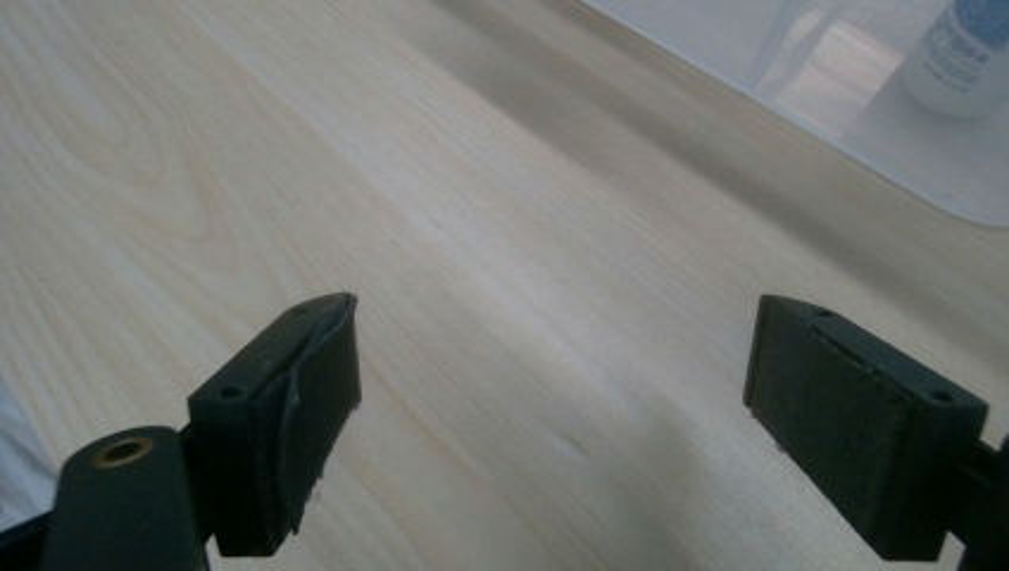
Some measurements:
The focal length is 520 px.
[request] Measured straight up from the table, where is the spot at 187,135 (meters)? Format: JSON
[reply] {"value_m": 0.000}
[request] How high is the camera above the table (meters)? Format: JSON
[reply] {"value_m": 0.131}
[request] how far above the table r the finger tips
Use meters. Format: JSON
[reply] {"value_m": 0.025}
